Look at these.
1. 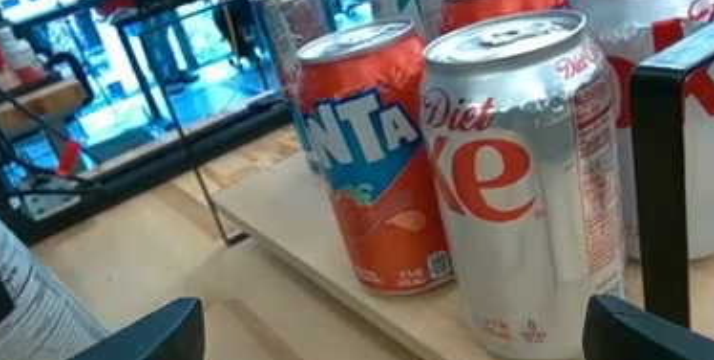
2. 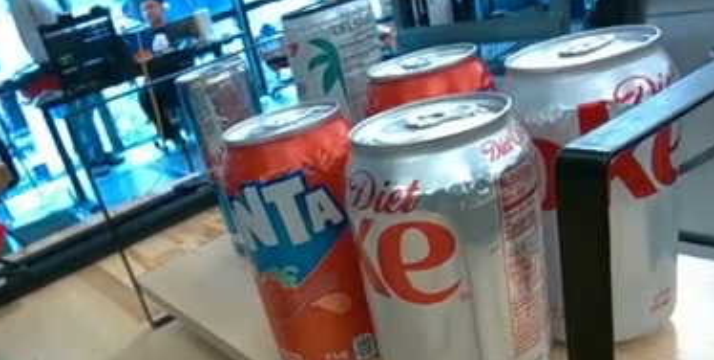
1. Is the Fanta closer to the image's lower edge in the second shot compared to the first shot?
Yes.
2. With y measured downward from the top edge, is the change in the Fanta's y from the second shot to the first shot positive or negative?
Negative.
